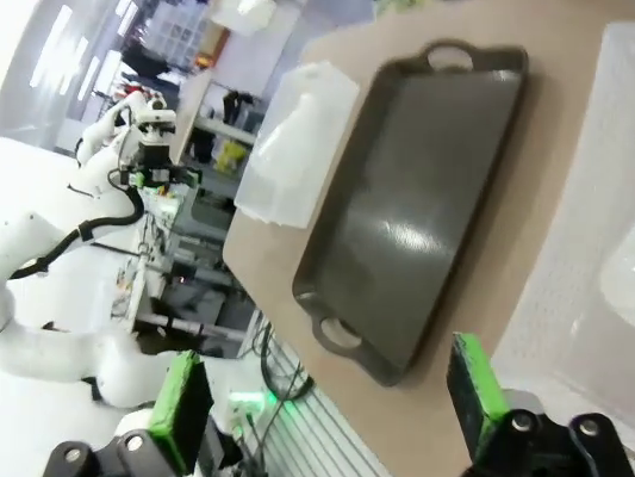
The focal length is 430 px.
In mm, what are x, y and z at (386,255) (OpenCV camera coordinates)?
(85, 21, 527)

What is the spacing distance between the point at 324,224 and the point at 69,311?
2.408 meters

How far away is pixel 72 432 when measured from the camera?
282.8 centimetres

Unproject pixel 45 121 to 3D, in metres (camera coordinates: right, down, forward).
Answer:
(-3.573, -1.575, 4.765)

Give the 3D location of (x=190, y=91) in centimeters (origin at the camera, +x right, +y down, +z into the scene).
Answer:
(-82.4, -95.7, 261.1)

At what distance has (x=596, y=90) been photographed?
0.835ft

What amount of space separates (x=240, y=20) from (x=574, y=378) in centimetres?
566.0

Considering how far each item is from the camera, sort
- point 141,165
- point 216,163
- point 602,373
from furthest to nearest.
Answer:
point 216,163, point 141,165, point 602,373

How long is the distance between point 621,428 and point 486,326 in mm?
166

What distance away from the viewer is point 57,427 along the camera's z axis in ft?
9.069

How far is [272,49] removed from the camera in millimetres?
4423

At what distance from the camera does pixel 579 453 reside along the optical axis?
7.5cm

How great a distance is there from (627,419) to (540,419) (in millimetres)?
236

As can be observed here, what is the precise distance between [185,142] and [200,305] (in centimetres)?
152.3

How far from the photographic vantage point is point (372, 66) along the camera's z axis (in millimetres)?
699

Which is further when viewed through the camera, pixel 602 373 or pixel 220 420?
pixel 220 420

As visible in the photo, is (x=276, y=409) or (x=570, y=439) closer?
(x=570, y=439)

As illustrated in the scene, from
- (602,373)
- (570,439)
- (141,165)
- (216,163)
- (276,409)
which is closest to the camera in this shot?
(570,439)

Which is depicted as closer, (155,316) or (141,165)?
(141,165)

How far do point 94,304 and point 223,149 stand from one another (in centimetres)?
201.9

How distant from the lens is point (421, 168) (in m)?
0.515

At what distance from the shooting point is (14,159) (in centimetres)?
335.8

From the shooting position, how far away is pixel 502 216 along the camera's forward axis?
0.396 m
